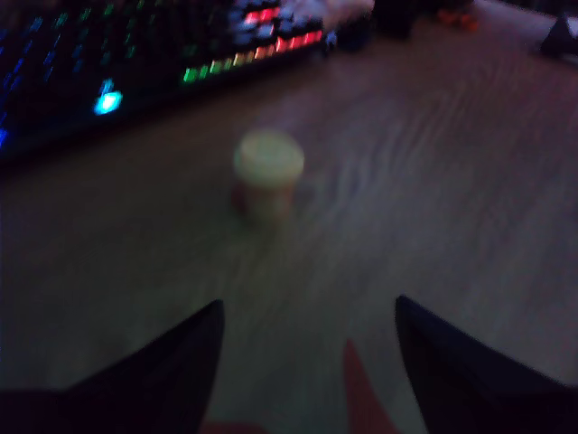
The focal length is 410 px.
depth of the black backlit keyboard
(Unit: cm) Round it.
about 26 centimetres

